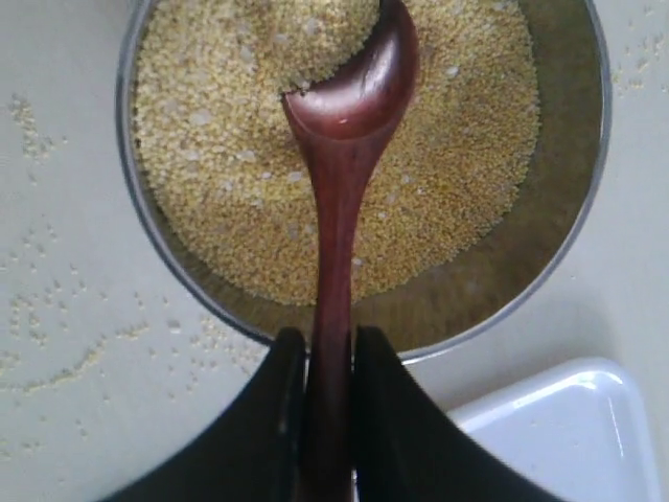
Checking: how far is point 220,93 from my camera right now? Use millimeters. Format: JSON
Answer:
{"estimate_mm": 143}
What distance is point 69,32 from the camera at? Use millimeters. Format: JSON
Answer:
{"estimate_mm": 178}
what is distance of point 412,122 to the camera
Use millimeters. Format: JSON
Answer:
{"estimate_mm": 171}
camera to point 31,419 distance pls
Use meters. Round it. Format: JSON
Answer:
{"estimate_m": 0.20}
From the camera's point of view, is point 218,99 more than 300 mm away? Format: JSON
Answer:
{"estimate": false}
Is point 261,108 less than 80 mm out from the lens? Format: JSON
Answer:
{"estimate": false}
